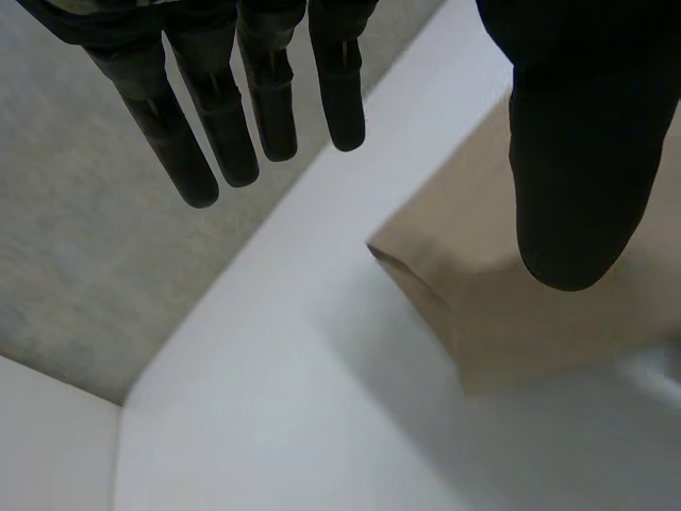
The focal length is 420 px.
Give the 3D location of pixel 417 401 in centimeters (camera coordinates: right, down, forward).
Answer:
(4.1, 7.7, 22.4)

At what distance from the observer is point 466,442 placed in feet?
0.627

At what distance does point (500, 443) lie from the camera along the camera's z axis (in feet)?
0.590

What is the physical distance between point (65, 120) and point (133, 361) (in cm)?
32.3

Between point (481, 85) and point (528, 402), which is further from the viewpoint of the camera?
point (481, 85)

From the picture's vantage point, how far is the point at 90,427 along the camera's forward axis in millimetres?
502

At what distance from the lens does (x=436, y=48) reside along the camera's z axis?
1.724 ft

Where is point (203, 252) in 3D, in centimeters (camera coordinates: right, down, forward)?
(-19.1, -0.9, 57.9)

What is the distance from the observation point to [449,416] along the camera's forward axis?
0.205 metres

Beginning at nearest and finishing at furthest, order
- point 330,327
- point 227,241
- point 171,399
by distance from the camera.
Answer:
point 330,327 < point 171,399 < point 227,241

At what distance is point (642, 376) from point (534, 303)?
5.9 cm

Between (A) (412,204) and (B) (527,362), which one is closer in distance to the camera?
(B) (527,362)

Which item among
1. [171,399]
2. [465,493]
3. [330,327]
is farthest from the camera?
[171,399]

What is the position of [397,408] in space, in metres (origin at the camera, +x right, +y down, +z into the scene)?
(0.031, 0.083, 0.231)

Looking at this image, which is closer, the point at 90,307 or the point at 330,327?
the point at 330,327

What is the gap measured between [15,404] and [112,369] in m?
0.126

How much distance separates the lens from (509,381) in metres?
0.195

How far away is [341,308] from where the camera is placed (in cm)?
32.9

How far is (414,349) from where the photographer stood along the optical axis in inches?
9.77

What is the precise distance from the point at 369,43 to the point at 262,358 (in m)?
0.463

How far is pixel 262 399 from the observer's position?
33.1cm

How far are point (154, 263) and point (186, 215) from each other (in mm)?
78

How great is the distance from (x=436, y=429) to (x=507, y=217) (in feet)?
0.445
